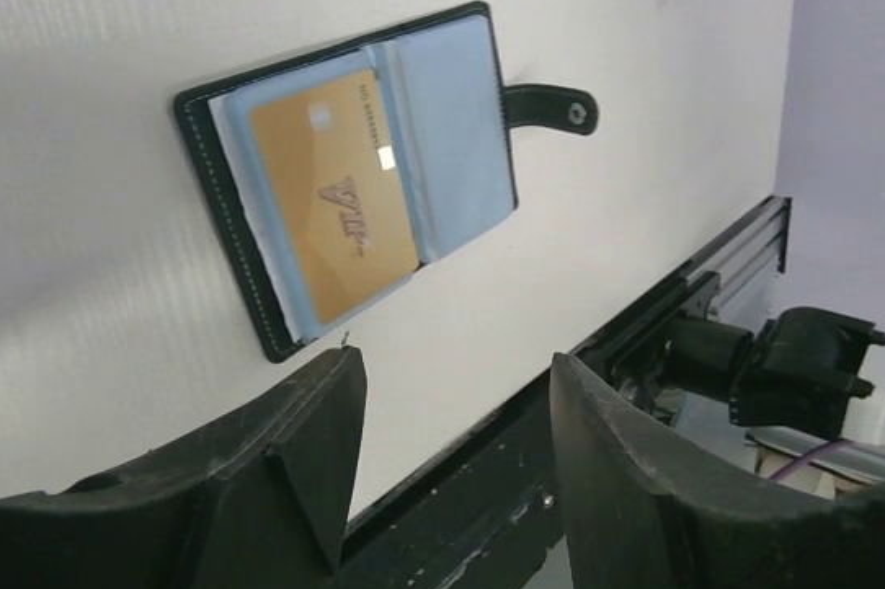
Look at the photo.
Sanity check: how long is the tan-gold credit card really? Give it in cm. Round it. 8cm
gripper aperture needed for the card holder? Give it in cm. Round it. 10cm
